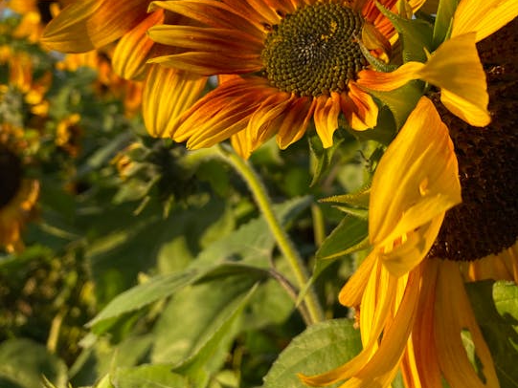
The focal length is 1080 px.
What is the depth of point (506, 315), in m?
0.36
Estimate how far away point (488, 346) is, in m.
0.36
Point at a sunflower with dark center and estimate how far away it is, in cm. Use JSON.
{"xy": [297, 25], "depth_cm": 36.2}
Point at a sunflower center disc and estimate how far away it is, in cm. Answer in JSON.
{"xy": [517, 135], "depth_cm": 32.0}
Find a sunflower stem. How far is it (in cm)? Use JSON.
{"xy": [279, 235], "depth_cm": 45.5}
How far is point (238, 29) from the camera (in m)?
0.36
